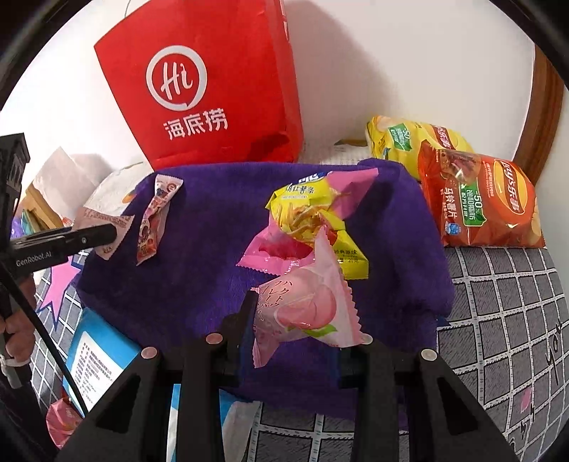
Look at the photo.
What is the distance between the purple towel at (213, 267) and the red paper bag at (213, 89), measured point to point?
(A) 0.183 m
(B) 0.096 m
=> (A) 0.183 m
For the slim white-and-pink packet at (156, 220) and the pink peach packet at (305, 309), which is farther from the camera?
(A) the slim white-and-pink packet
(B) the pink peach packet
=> (A) the slim white-and-pink packet
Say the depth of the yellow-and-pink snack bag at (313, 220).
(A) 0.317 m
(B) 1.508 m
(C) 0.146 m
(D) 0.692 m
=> (C) 0.146 m
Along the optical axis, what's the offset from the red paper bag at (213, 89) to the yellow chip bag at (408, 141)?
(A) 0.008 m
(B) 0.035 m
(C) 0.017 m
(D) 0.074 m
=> (B) 0.035 m
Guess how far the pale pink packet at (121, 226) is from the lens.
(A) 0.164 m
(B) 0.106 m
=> (A) 0.164 m
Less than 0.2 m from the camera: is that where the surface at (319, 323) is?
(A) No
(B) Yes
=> (B) Yes
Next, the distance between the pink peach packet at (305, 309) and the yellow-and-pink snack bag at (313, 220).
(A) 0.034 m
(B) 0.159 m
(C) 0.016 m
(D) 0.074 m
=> (D) 0.074 m
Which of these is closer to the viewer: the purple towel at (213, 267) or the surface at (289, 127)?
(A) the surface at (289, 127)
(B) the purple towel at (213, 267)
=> (B) the purple towel at (213, 267)
